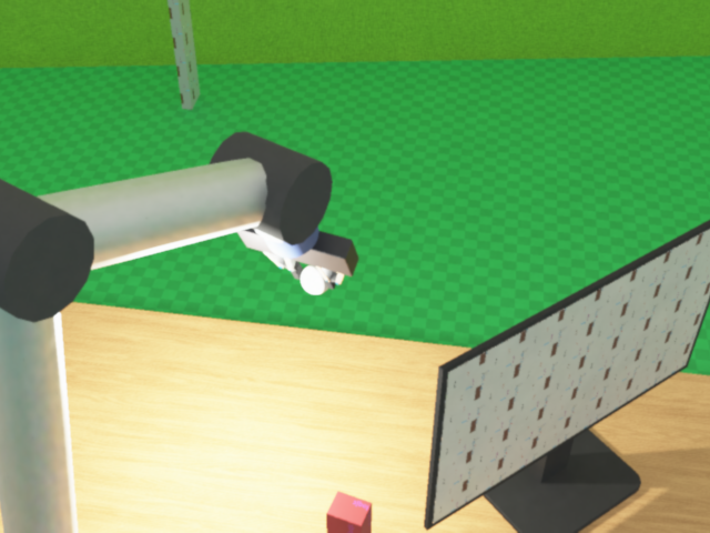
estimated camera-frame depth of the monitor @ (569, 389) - 130 cm
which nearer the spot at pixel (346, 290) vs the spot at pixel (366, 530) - the spot at pixel (366, 530)
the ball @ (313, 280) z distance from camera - 132 cm
